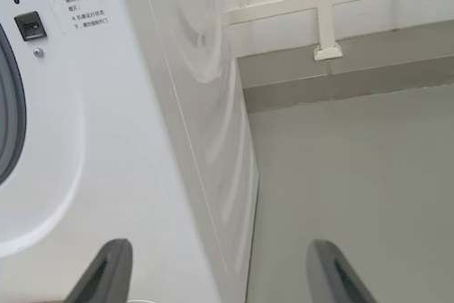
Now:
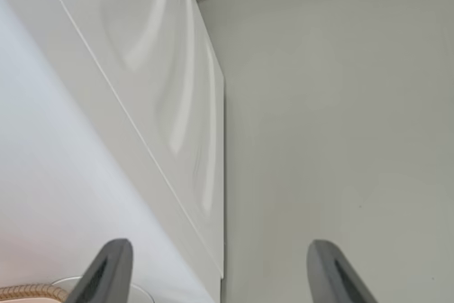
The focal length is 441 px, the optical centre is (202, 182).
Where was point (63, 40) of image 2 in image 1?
[181, 139]
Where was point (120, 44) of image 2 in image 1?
[205, 144]
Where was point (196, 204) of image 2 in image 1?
[232, 262]
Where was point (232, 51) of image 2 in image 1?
[269, 157]
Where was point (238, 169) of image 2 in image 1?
[262, 248]
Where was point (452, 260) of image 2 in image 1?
out of view
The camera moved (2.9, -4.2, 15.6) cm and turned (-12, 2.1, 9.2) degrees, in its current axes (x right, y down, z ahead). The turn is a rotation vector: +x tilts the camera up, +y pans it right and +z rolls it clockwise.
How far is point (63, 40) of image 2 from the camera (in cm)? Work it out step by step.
In image 1: (181, 139)
Lens distortion: small
Without the rotation = (181, 139) rotated by (12, -2.1, -9.2) degrees = (149, 48)
Parallax in x = 149 - 63 = 86 px
Pixels from centre = 149 - 202 = -53 px
Depth = (focal length · move right - pixels from centre · move ahead) / parallax = (441 · 2.9 - (-53) · 15.6) / 86 = (1278.9 - (-826.8)) / 86 = 2105.7 / 86 = 24.5 cm
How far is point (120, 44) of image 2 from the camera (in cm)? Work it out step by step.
In image 1: (205, 144)
Lens distortion: small
Without the rotation = (205, 144) rotated by (12, -2.1, -9.2) degrees = (175, 49)
Parallax in x = 175 - 120 = 55 px
Pixels from centre = 175 - 202 = -27 px
Depth = (focal length · move right - pixels from centre · move ahead) / parallax = (441 · 2.9 - (-27) · 15.6) / 55 = (1278.9 - (-421.2)) / 55 = 1700.1 / 55 = 30.9 cm
